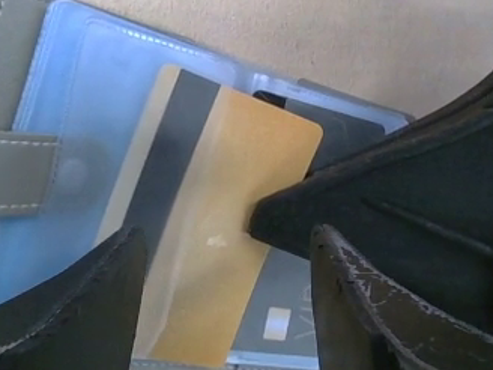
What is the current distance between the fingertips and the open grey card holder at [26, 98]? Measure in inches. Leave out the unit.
2.6

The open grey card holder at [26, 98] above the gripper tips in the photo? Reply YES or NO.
YES

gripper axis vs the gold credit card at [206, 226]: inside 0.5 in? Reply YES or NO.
NO

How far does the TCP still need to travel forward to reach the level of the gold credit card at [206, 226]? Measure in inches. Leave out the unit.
0.8

